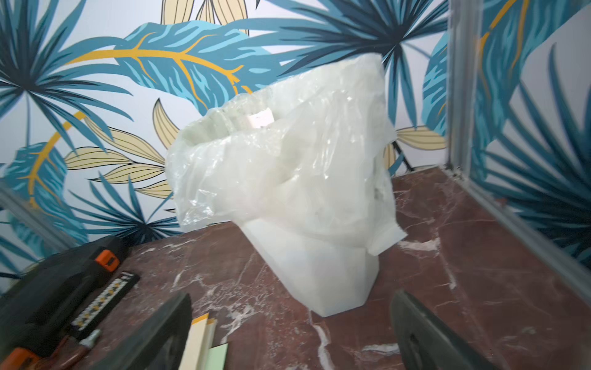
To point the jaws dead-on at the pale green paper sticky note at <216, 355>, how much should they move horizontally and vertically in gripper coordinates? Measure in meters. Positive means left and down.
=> 0.115, 0.278
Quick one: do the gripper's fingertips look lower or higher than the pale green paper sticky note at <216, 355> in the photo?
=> higher
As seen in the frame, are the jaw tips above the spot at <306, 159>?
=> no
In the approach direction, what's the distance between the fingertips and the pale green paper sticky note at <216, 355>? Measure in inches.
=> 4.4
